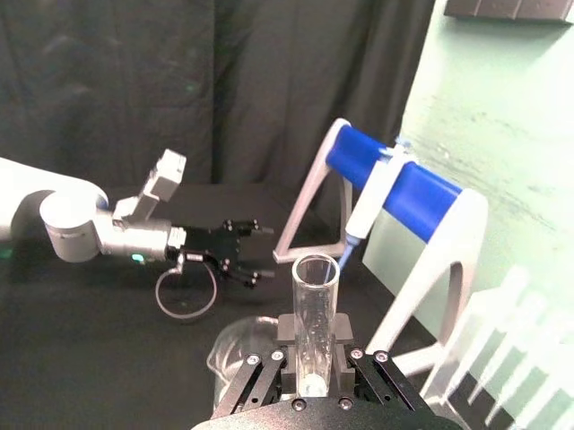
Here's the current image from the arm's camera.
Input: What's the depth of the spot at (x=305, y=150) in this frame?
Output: ~0.96 meters
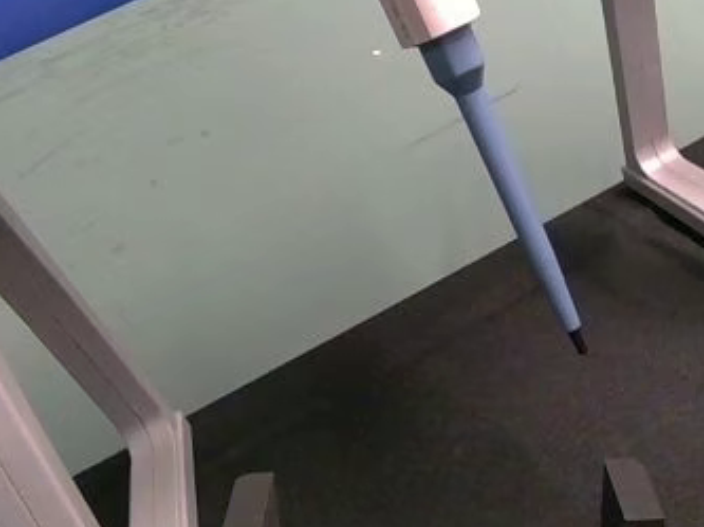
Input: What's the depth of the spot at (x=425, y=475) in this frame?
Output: ~0.32 meters
